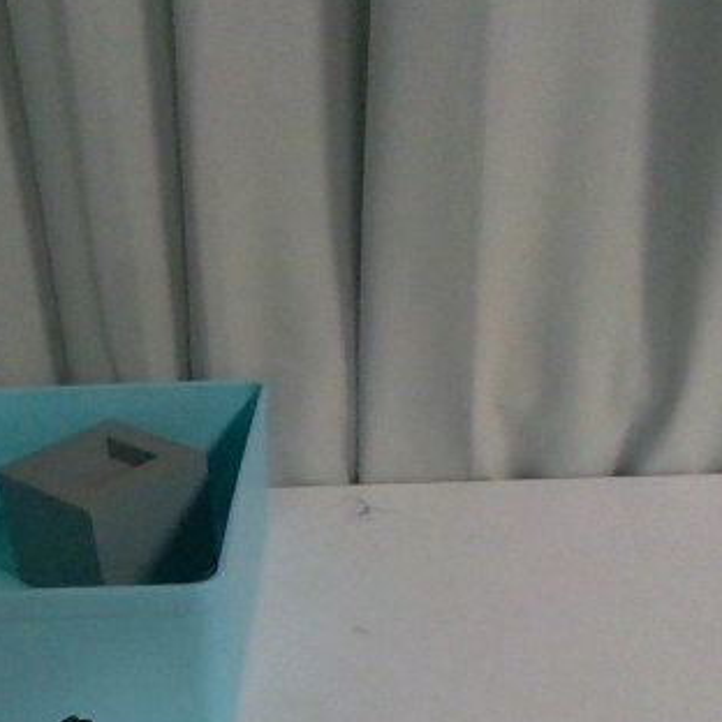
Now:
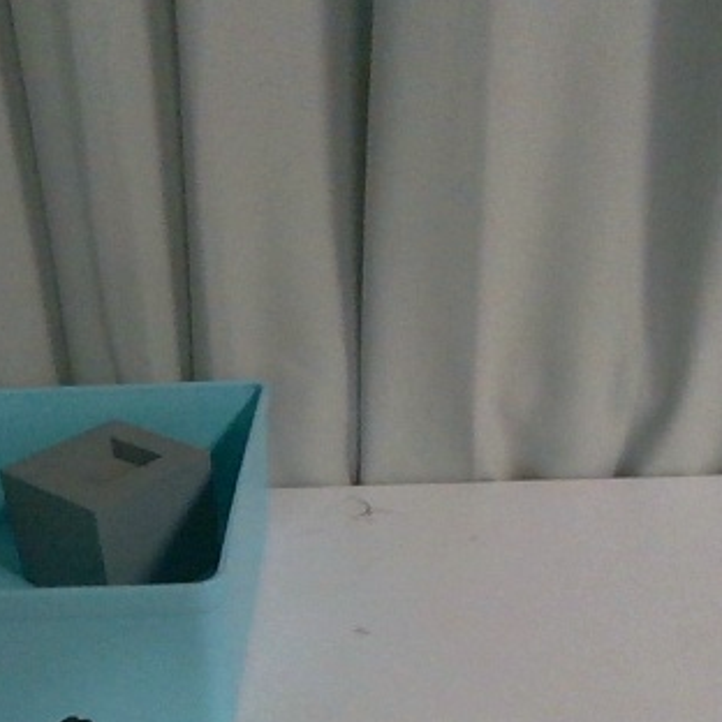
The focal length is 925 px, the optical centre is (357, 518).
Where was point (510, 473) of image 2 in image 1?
[509, 472]
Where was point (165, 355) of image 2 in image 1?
[163, 355]
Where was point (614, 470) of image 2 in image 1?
[613, 469]
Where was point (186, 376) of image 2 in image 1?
[183, 375]
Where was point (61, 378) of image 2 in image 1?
[58, 378]
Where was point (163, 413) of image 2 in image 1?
[161, 413]
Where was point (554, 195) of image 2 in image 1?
[552, 193]
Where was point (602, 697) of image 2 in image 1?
[602, 697]
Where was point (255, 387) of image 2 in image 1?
[254, 386]
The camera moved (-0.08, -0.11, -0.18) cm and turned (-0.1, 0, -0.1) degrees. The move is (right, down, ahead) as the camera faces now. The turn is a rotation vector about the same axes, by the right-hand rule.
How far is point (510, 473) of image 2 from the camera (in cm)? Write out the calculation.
Match in image 1: (509, 472)
Lens distortion: small
With the camera's turn undone = (509, 472) rotated by (0.1, 0, 0.1) degrees = (509, 471)
Disparity in y = 471 - 473 = -2 px, too small to triangulate
Estimated depth: about 70.7 cm
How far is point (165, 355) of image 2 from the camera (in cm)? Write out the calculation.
Match in image 1: (163, 355)
Lens distortion: small
With the camera's turn undone = (163, 355) rotated by (0.1, 0, 0.1) degrees = (163, 353)
Disparity in x = 163 - 165 = -2 px, too small to triangulate
Estimated depth: about 63.8 cm
